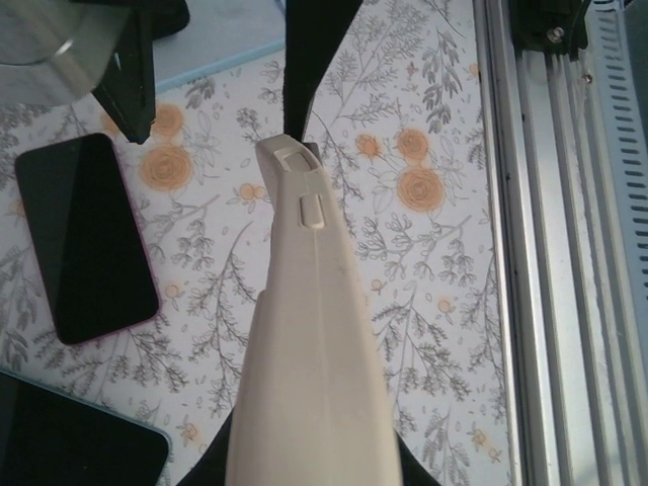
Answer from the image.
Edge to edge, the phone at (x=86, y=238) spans 0.07 m.
